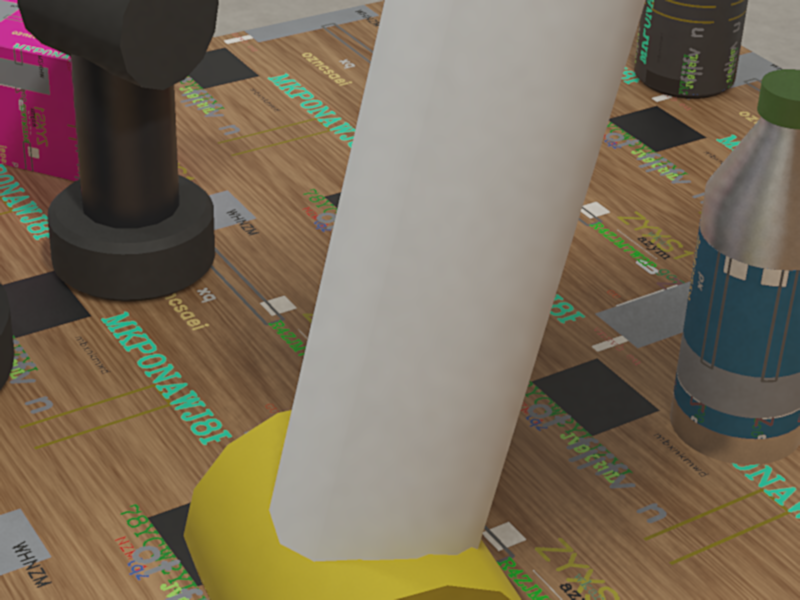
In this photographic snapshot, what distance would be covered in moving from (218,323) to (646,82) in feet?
1.231

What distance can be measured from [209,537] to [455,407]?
11.1cm

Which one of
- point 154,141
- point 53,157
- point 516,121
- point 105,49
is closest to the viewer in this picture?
point 516,121

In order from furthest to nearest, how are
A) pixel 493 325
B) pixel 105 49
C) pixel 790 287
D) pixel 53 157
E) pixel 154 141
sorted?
pixel 53 157, pixel 154 141, pixel 105 49, pixel 790 287, pixel 493 325

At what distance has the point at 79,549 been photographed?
0.702 meters

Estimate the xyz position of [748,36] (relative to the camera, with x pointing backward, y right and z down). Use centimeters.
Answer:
(-318.3, 66.1, -50.0)

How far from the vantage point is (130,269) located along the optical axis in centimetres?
84.3

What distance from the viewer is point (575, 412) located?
79.4cm

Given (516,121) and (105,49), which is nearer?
(516,121)

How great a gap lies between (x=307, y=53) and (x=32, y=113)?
229mm

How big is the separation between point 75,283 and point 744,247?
13.60 inches

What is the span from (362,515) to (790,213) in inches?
11.89

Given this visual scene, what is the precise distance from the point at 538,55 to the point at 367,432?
11.7 centimetres

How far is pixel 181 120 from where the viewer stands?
1026 mm

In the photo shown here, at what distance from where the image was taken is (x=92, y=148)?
830 millimetres

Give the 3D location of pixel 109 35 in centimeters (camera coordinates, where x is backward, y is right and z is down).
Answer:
(-77.3, -13.4, -12.2)

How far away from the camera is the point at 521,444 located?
0.772 meters

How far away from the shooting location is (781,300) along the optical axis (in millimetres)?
715

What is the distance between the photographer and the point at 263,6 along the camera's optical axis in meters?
3.219

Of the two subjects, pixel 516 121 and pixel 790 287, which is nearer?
pixel 516 121

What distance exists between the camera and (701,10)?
1.036m

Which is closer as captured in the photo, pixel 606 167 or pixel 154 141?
pixel 154 141

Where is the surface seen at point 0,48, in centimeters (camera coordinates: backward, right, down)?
(-92.8, -22.1, -13.9)
